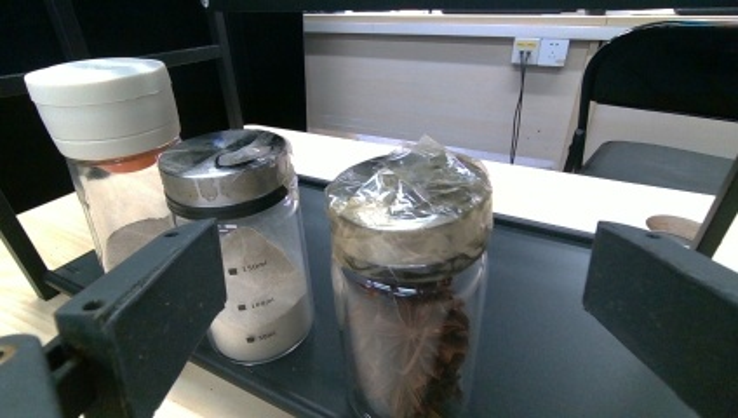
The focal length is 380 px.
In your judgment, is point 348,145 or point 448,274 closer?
point 448,274

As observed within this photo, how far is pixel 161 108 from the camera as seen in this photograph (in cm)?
19.7

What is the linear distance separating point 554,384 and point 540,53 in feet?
4.551

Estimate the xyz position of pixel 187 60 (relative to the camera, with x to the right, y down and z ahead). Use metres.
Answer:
(-0.192, -0.161, 0.403)

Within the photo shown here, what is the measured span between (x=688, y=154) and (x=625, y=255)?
1.279 m

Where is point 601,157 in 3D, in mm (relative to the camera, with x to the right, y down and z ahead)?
(640, -146, 1034)

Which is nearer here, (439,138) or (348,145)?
(348,145)

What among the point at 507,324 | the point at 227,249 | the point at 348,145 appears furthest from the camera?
the point at 348,145

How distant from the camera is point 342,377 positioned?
0.222 metres

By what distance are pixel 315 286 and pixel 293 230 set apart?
92 mm

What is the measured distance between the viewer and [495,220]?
1.212 ft

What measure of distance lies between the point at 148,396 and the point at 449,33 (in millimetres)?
1592

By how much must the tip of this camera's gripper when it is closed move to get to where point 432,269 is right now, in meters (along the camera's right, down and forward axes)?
(0.013, 0.013, 0.018)

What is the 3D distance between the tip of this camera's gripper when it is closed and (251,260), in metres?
0.109

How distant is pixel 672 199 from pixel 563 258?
0.699 ft

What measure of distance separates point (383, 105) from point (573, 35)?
2.529 ft

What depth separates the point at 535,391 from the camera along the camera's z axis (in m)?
0.218

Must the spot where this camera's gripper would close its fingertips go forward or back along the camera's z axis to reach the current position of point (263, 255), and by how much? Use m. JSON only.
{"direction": "forward", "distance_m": 0.085}

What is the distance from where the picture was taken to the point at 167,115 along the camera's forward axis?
202 millimetres

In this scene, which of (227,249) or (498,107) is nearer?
(227,249)

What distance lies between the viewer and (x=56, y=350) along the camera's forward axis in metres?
0.058

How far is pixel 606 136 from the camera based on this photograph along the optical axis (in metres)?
1.352

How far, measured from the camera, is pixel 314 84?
183.4 centimetres

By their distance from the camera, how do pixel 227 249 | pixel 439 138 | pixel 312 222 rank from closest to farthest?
pixel 227 249 < pixel 312 222 < pixel 439 138

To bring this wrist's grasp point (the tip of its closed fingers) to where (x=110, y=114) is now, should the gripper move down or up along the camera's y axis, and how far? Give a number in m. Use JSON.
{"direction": "up", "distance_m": 0.052}

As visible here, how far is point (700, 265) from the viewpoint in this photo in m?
0.071

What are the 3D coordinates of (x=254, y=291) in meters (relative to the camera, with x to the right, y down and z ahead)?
(-0.061, 0.044, 0.204)
